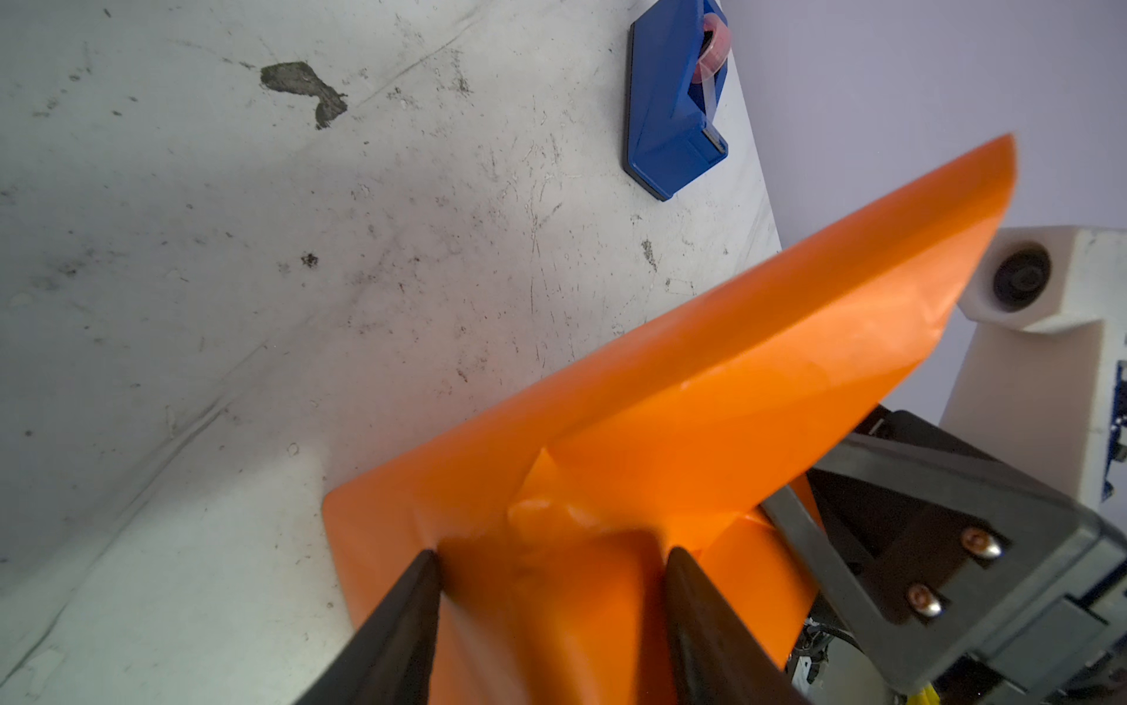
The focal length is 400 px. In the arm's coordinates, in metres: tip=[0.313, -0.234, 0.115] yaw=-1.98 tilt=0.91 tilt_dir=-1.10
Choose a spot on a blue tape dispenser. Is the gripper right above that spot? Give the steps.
Blue tape dispenser: pixel (675, 145)
Going straight down, the gripper lands at: (550, 577)
Error right in the picture ~ 0.184 m
Error up in the picture ~ 0.231 m
Picture right, in the arm's axes = (cos(yaw), sin(yaw)) = (cos(-1.98), sin(-1.98)) = (-0.398, -0.917)
Picture up, in the arm's axes = (-sin(yaw), cos(yaw)) = (0.917, -0.398)
Move = error right * picture right + error up * picture up = 0.184 * (-0.398, -0.917) + 0.231 * (0.917, -0.398) = (0.139, -0.261) m
Target = tip + move = (0.313, -0.234) + (0.139, -0.261) = (0.452, -0.495) m
Distance to move = sqrt(0.139**2 + (-0.261)**2) = 0.296 m
Lined up (within 0.02 m)? 0.296 >= 0.02, so no
